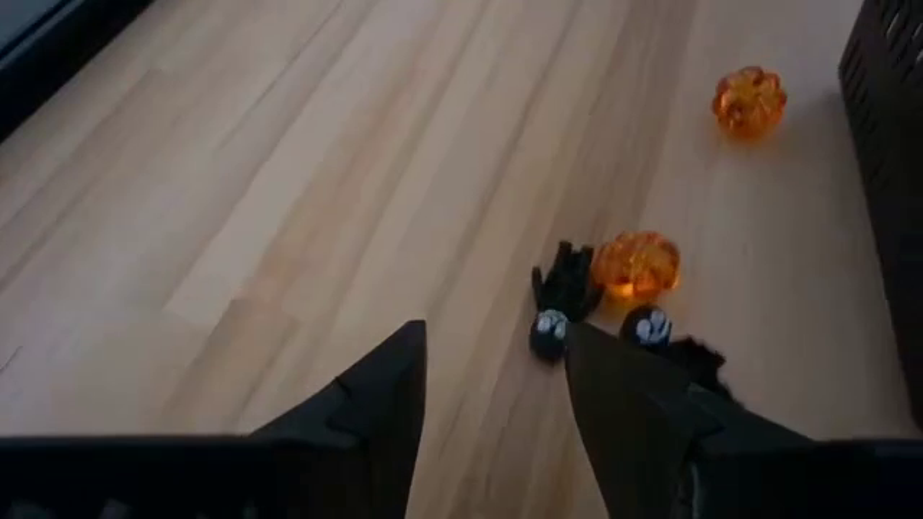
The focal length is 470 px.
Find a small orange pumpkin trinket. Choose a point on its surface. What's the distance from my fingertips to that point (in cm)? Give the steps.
Where the fingertips would meet: pixel (508, 345), depth ≈ 11.0 cm
Small orange pumpkin trinket: pixel (636, 261), depth ≈ 13.5 cm
Forward = object depth − fingertip depth = 13.5 − 11.0 = 2.5 cm
Right of the fingertips ≈ 3.9 cm
Down from the fingertips ≈ -2.0 cm
Total distance = √(forward² + right² + down²) = √(2.5² + 3.9² + (-2.0)²) = 5.0 cm
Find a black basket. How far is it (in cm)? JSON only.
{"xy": [883, 56], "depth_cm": 13.7}
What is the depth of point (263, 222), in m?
0.172
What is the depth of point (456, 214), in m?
0.164
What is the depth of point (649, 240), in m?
0.138
